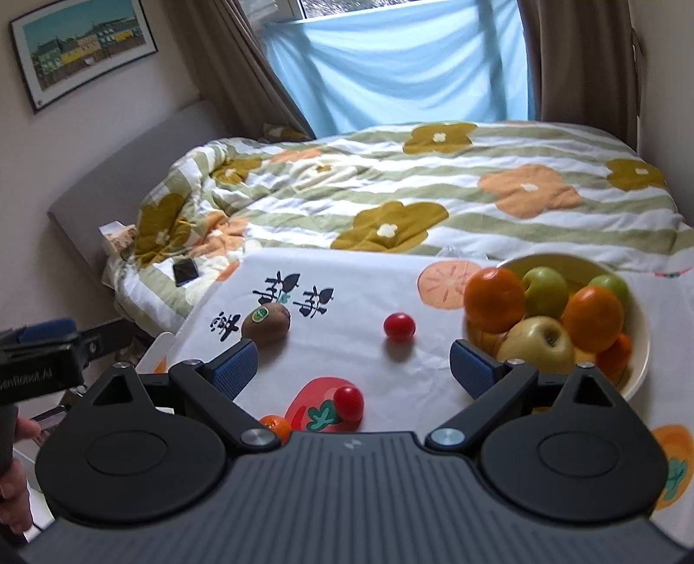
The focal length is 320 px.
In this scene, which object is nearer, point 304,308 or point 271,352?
point 271,352

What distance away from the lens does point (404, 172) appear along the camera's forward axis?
101.9 cm

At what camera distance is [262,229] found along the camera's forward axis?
101.5cm

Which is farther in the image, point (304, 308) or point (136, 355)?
point (136, 355)

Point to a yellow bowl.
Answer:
[641,347]

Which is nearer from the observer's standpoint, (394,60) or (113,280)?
(113,280)

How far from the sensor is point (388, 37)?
1271 millimetres

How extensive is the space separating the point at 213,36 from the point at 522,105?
1656 millimetres

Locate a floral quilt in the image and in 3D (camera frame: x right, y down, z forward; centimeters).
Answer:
[434,191], at (22.9, -20.6, 85.2)

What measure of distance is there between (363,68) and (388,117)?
299mm

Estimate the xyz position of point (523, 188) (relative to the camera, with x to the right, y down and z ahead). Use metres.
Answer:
(0.472, -0.213, 0.776)

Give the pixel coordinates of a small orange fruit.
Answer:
[276, 425]

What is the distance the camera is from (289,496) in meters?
0.041

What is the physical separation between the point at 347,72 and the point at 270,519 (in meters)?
1.762

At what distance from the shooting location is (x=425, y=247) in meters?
0.692

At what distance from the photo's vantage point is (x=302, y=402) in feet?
1.012

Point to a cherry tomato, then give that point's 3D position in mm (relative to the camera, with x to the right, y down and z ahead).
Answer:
(399, 326), at (50, 62, 325)

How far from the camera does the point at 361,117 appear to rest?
5.281 ft

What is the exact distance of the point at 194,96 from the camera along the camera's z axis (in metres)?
1.534

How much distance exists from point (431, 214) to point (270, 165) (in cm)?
78.3

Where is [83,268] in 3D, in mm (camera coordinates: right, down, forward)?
(-1074, 7, 971)
